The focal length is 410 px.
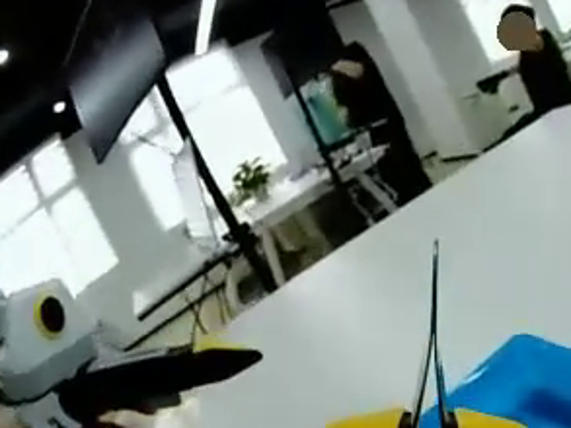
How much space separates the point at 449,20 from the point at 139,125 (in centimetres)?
345.9

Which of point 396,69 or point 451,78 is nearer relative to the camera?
point 451,78

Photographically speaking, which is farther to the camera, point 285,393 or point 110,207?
point 110,207

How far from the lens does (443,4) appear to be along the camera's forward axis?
366.6cm

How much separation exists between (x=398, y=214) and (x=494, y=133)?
3.435 meters

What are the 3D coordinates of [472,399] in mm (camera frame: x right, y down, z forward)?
(111, 121, 224)

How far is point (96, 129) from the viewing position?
3.553ft

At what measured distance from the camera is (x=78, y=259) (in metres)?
4.123

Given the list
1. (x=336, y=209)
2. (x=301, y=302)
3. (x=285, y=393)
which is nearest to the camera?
(x=285, y=393)

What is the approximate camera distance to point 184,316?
167.91 inches

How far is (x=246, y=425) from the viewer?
1.388 ft

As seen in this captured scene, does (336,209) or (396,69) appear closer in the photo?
(336,209)

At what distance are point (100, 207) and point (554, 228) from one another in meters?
4.453

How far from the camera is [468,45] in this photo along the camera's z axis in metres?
3.757

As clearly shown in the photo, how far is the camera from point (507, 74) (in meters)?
2.968

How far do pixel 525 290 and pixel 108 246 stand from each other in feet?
14.552

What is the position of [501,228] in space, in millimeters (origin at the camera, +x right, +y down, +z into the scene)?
(296, 21, 512)

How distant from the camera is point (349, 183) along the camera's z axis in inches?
97.90

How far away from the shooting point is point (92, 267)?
4157 mm

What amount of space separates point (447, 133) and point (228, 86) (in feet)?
8.080

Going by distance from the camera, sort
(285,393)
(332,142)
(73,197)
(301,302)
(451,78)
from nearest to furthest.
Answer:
(285,393), (301,302), (332,142), (451,78), (73,197)

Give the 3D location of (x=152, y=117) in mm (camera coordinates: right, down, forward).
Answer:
(-1502, -1005, 4276)

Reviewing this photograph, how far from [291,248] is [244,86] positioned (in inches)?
83.23
